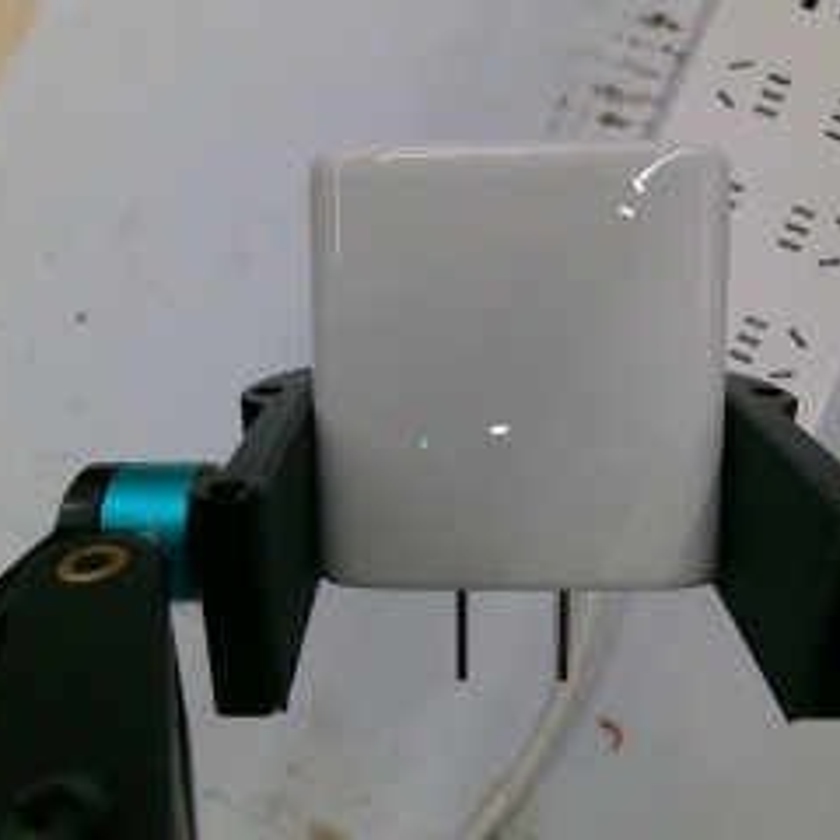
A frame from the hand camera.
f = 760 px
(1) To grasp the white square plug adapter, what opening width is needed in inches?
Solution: 2.0
